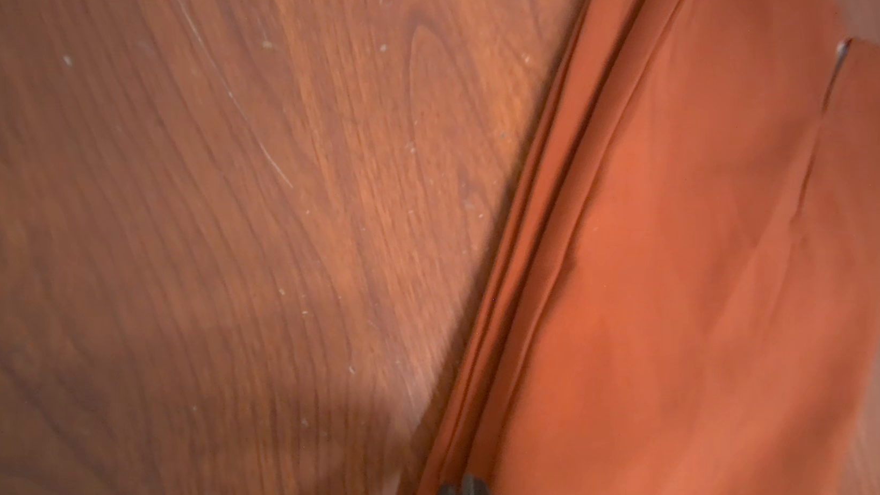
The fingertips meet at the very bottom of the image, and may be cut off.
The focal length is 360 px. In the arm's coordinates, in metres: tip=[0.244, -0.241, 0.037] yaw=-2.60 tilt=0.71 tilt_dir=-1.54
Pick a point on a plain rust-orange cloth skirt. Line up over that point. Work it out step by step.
Plain rust-orange cloth skirt: pixel (649, 418)
Going straight down, the gripper lands at: (438, 463)
Offset right in the image ≈ 0.073 m
Offset up in the image ≈ 0.011 m
Image right, in the arm's axes = (cos(yaw), sin(yaw)) = (cos(-2.60), sin(-2.60)) = (-0.857, -0.516)
Image up, in the arm's axes = (-sin(yaw), cos(yaw)) = (0.516, -0.857)
Move = offset right · image right + offset up · image up = 0.073 · (-0.857, -0.516) + 0.011 · (0.516, -0.857) = (-0.057, -0.047) m
Goal = tip + move = (0.244, -0.241) + (-0.057, -0.047) = (0.187, -0.288) m
Length of the move = √((-0.057)² + (-0.047)²) = 0.074 m
Lined up before the move (within 0.02 m)? 0.074 ≥ 0.02, so no
